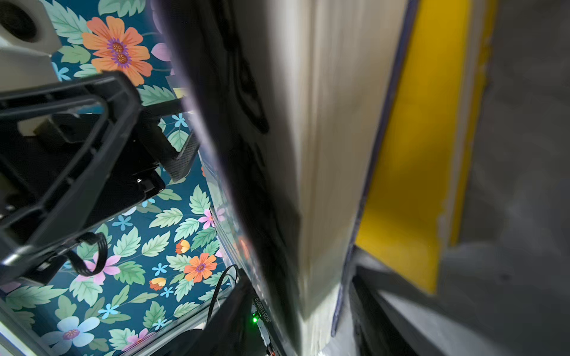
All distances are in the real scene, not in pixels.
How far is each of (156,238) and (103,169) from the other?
0.500m

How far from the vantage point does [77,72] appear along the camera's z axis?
1.130 ft

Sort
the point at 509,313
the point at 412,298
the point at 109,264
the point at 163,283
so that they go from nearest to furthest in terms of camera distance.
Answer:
the point at 509,313 < the point at 412,298 < the point at 109,264 < the point at 163,283

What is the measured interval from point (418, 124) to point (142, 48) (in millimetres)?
511

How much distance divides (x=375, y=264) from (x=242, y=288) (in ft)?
0.180

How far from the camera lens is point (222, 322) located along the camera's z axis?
63mm

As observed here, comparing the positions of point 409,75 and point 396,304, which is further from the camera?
point 396,304

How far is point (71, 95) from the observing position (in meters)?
0.092

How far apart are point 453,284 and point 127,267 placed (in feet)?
2.122

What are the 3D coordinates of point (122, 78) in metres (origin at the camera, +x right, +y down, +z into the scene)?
(-0.079, -0.040, 0.090)

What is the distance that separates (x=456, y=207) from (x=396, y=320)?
0.038m

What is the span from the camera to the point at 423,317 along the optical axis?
0.236 feet

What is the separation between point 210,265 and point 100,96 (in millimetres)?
617

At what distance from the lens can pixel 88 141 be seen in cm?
9.4

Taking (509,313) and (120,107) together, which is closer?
(509,313)

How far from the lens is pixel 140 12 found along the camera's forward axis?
36.6 cm

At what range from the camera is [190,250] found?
554 mm

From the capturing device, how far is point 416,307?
0.073 metres

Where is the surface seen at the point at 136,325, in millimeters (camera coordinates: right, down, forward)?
(-427, 380, 528)

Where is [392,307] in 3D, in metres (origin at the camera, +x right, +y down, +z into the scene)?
(0.032, 0.044, 0.069)

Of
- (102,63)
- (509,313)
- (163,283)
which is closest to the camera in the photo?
(509,313)

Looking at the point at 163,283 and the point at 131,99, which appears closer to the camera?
the point at 131,99

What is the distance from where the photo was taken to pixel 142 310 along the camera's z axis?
0.525 m
